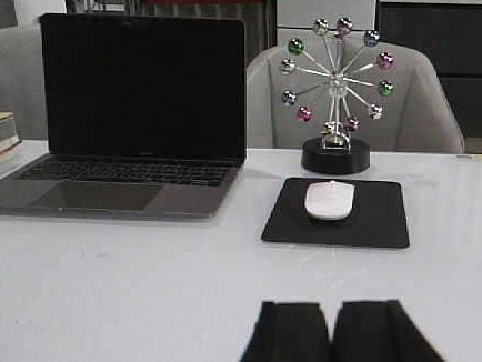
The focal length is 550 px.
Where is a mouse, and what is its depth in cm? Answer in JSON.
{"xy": [329, 199], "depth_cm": 65.4}
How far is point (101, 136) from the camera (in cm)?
83.0
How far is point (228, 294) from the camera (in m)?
0.497
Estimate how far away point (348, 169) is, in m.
0.807
